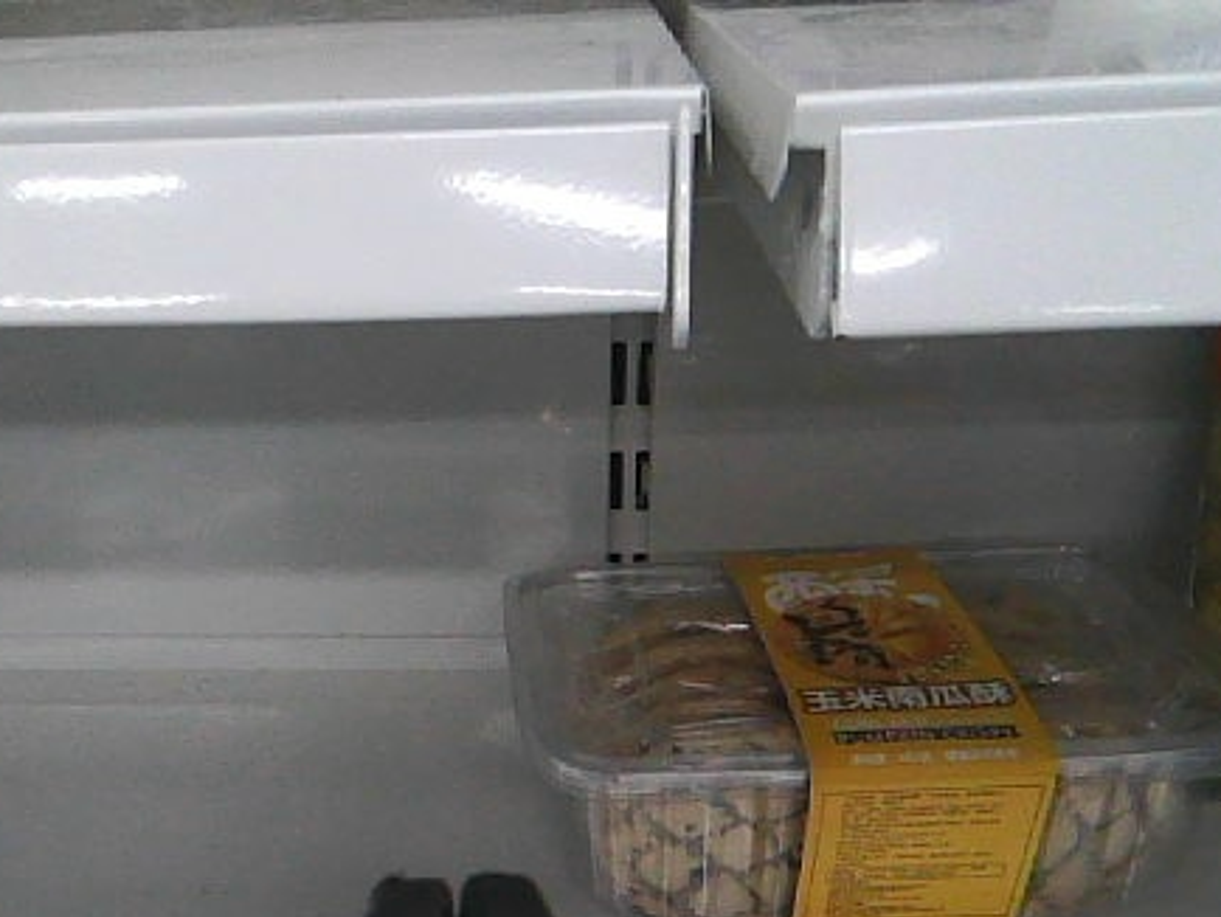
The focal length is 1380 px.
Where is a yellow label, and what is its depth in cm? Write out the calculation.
Position in the image: (876, 744)
Endpoints: (809, 759), (1043, 725)
Apparent span = sqrt((1043 - 809)^2 + (759 - 725)^2) = 236 px
Actual span: about 7.1 cm
Depth = focal length * actual span / apparent span = 1380 * 7.1 / 236 = 41.5 cm
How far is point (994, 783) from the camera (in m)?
0.405
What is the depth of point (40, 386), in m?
0.614
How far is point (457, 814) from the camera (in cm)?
54.9
